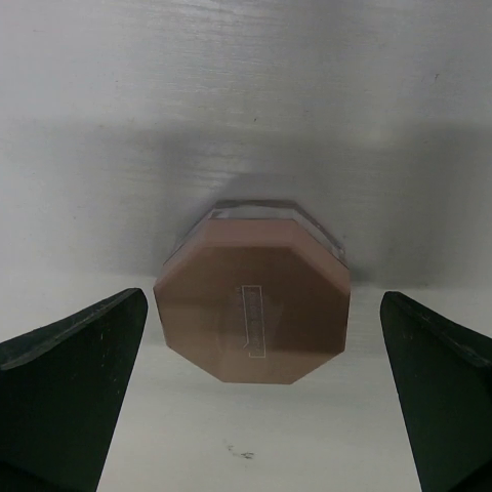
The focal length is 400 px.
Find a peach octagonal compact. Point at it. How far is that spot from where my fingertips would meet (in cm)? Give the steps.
Where the fingertips would meet: at (263, 298), depth: about 14.9 cm
Peach octagonal compact: at (251, 308), depth: about 12.8 cm
Forward = object depth - fingertip depth = 12.8 - 14.9 = -2.1 cm
Right of the fingertips: about -0.3 cm
Down from the fingertips: about 0.1 cm
Total distance = sqrt(forward^2 + right^2 + down^2) = sqrt((-2.1)^2 + (-0.3)^2 + 0.1^2) = 2.1 cm
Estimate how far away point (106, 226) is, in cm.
14.7
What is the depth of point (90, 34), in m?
0.11
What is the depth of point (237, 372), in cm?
14.5
